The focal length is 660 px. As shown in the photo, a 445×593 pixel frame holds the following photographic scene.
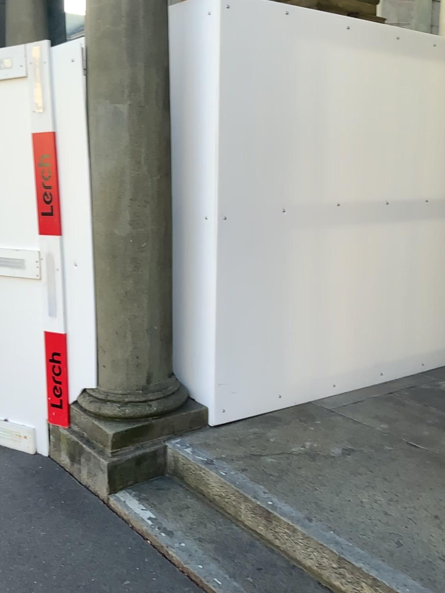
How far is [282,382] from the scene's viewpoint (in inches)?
140

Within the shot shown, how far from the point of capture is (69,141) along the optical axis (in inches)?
122

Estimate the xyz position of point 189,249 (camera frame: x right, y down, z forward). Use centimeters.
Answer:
(-17, -24, 338)

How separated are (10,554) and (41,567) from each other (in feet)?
0.56

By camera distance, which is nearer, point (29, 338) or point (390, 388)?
point (29, 338)

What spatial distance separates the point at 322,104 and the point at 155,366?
63.7 inches

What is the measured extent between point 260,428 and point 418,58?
2371mm

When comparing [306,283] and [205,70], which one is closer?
[205,70]

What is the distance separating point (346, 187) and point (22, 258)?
71.0 inches

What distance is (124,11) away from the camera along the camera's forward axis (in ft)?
9.41

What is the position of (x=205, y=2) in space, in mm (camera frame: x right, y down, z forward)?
(-82, -1380, 3045)

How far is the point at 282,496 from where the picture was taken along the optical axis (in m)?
2.70

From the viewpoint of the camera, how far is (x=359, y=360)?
13.1ft

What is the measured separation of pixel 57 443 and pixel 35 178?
1387 millimetres

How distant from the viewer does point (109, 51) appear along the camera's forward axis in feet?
9.63

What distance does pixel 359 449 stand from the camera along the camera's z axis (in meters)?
3.11

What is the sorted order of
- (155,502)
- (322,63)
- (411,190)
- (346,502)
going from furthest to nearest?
(411,190), (322,63), (155,502), (346,502)

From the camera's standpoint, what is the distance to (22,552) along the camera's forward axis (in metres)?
2.65

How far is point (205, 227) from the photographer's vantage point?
320 centimetres

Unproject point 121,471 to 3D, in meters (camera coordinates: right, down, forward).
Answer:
(-0.48, 0.83, 3.10)

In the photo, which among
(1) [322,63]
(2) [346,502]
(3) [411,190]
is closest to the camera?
(2) [346,502]

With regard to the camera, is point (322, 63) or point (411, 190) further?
point (411, 190)

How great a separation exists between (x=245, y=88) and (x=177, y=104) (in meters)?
0.37
